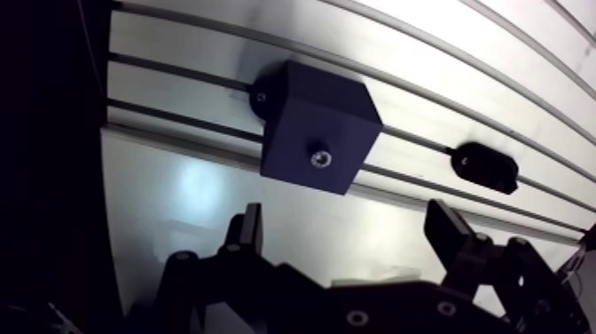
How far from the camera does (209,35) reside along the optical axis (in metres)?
0.266

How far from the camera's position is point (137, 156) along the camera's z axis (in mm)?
331

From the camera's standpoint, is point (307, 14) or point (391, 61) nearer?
point (307, 14)

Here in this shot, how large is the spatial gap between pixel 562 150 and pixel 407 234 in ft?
0.805

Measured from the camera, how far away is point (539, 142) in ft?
1.081

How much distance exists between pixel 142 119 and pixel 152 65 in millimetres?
60

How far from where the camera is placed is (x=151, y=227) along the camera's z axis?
403 mm

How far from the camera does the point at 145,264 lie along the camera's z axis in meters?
0.455

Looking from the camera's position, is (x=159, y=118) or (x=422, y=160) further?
(x=422, y=160)

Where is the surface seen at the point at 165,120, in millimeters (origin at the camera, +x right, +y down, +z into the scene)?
(-118, -50, 320)

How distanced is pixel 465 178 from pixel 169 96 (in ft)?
1.063

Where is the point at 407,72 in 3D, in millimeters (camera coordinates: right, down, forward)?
(111, -89, 285)

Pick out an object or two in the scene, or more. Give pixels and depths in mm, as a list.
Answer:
- black holder [483,166]: 333 mm
- dark blue block [315,124]: 243 mm
- tabletop [205,191]: 362 mm

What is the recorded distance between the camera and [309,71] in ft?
0.901

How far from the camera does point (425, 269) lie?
46.4cm

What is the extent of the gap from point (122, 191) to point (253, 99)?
0.640 feet

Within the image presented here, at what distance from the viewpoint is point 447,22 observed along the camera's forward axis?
253mm

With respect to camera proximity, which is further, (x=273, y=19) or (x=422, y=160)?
(x=422, y=160)
